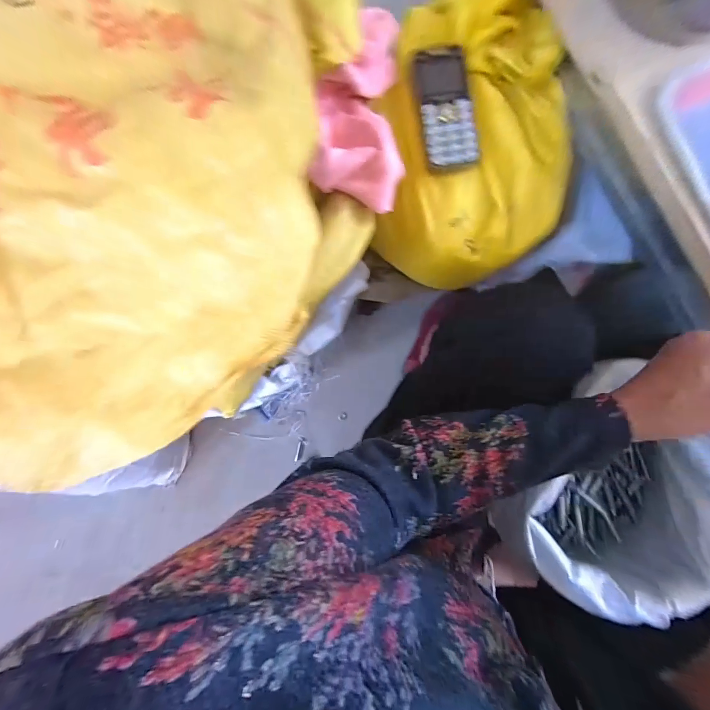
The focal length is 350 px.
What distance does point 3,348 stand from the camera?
185mm

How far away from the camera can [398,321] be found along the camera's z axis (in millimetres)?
756

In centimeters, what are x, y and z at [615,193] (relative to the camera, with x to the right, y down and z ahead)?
(30.0, -18.5, 39.9)

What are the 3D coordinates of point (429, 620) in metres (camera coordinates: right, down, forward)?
(0.045, 0.161, 0.210)

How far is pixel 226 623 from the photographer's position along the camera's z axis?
115 mm

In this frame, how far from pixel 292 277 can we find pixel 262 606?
0.17 m

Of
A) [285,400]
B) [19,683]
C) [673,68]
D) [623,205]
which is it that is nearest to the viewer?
[19,683]

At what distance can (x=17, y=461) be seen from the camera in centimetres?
18.2

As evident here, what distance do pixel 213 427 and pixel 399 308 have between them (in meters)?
0.48

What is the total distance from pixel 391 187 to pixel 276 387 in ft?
0.96

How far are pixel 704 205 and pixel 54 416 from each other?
20.12 inches

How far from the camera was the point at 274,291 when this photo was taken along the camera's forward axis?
214 millimetres

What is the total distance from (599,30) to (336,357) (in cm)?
62.4

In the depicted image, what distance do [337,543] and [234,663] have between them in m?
0.08

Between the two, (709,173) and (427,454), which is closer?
(427,454)

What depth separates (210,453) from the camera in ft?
2.53

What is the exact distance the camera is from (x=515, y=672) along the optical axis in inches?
9.03

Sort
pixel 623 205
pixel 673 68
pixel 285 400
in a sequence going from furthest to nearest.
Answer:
1. pixel 285 400
2. pixel 623 205
3. pixel 673 68

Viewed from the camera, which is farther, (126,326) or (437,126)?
(437,126)

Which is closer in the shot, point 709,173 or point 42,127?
point 42,127

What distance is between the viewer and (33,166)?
204 mm

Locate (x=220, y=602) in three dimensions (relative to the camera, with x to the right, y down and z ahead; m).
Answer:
(-0.047, 0.086, 0.121)

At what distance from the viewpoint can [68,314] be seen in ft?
0.66
